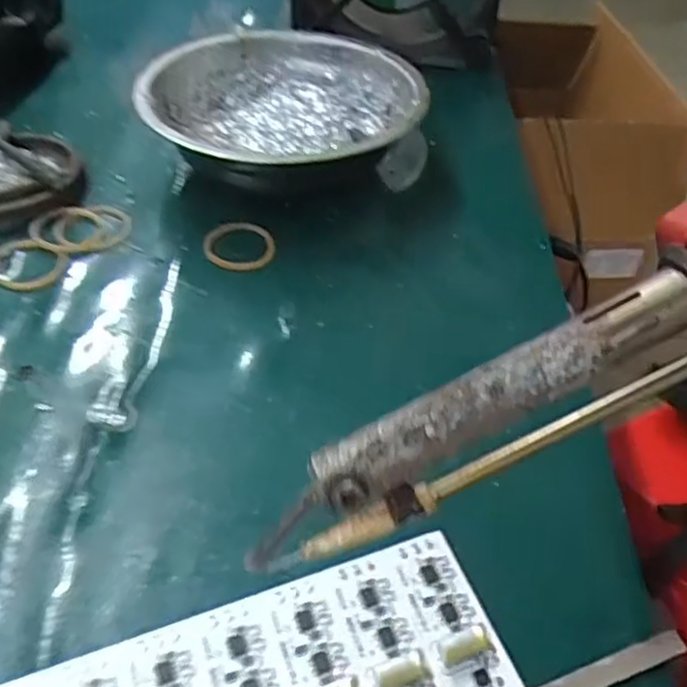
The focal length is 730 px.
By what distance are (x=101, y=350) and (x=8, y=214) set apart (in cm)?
9.7

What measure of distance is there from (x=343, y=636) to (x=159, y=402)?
101 mm

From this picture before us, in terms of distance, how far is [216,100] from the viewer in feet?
1.23

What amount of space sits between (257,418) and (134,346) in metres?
0.05

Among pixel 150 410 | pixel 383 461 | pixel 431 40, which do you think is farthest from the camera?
pixel 431 40

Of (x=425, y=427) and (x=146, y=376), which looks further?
(x=146, y=376)

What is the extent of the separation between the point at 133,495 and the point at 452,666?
103mm

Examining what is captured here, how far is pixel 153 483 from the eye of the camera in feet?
0.72

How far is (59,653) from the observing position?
18.2 centimetres

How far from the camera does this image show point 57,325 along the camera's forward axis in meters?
0.27

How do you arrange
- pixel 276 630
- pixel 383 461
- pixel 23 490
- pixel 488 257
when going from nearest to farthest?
pixel 383 461, pixel 276 630, pixel 23 490, pixel 488 257

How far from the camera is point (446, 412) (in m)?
0.14

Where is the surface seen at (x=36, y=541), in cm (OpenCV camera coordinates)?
(-8.6, 5.5, 20.4)

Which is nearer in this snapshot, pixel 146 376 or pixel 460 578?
pixel 460 578

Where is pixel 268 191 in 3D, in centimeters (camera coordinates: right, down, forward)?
(-3.2, -6.5, 31.3)

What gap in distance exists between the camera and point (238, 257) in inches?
11.80

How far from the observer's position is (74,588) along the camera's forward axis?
0.643 ft

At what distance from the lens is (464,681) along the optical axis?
0.590 feet

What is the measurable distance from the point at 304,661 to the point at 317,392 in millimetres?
91

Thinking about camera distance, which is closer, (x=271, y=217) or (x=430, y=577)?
(x=430, y=577)

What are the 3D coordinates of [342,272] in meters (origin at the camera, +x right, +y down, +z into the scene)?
(-0.001, -0.029, 0.294)

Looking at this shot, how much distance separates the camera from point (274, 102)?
0.37 m

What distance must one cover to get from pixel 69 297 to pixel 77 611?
0.425ft
